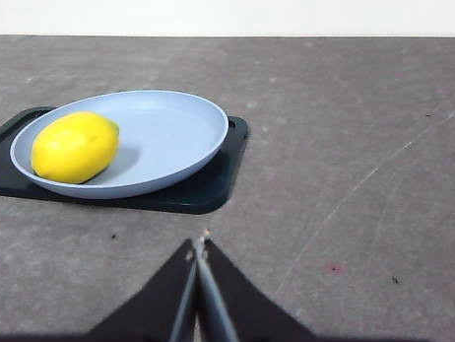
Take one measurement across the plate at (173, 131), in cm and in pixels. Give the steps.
Physical size ≈ 18.8 cm
Opposite edges: (11, 160), (227, 129)
Size in pixels = sqrt((227 - 11)^2 + (160 - 129)^2) = 218 px
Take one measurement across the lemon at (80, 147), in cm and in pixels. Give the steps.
Physical size ≈ 6.6 cm
Opposite edges: (32, 147), (116, 147)
Size in pixels = 116 - 32 = 84 px
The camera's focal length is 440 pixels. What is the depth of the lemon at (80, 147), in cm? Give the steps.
Depth = focal length * physical size / size in pixels = 440 * 6.6 / 84 = 34.6 cm
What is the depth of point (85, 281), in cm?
29.8
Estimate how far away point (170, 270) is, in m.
0.106
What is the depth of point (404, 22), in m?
0.693
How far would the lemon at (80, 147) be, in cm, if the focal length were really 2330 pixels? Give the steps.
Depth = focal length * physical size / size in pixels = 2330 * 6.6 / 84 = 183.1 cm
